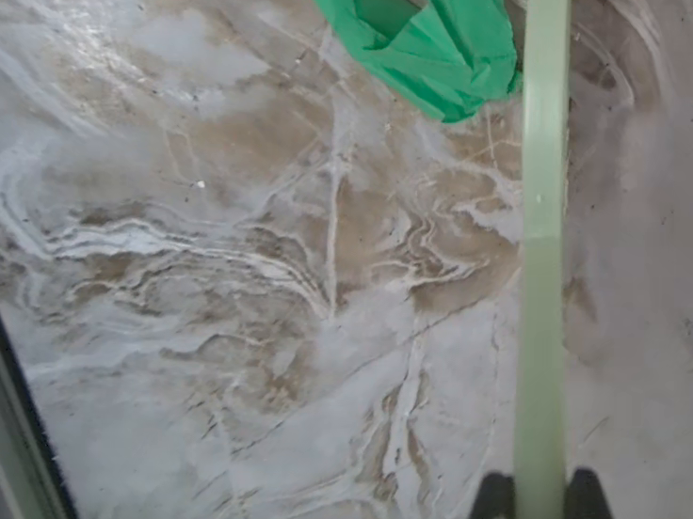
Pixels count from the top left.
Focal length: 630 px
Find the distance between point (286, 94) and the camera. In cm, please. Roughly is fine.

The depth is 21 cm.

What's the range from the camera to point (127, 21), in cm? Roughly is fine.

Close to 20 cm.

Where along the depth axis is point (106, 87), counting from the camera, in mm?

Maybe 207 mm.

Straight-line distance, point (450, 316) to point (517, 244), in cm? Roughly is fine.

Roughly 4 cm.

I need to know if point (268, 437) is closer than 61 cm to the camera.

yes

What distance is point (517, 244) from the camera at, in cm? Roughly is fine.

Maybe 24 cm.

